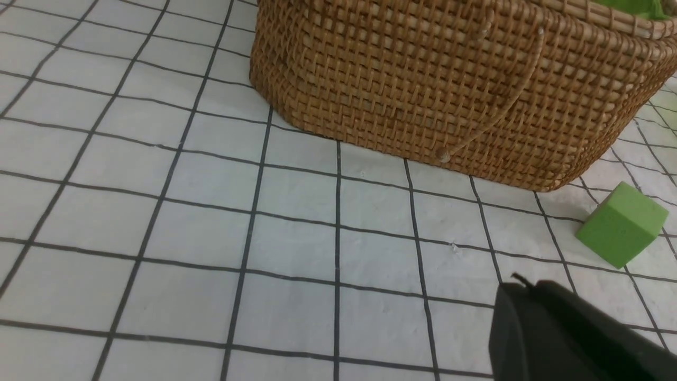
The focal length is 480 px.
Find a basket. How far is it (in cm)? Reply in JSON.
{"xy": [423, 79], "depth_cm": 27.2}
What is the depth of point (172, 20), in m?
0.36
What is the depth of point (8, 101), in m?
0.26
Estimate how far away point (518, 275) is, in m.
0.25
